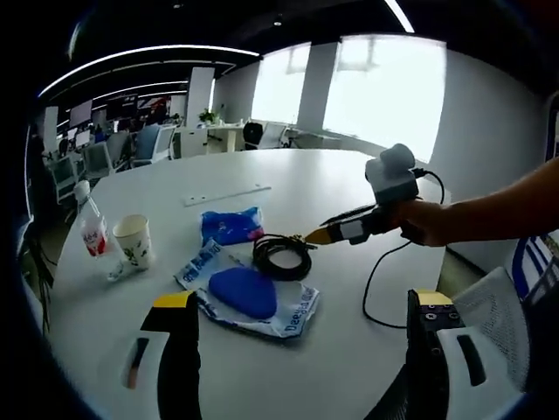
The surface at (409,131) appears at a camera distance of 185.4 cm.
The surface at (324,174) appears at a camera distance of 85.4 cm.
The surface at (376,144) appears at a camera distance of 222.0 cm.
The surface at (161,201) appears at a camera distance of 43.9 cm.
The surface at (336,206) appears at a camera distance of 57.6 cm.
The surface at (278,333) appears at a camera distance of 19.0 cm.
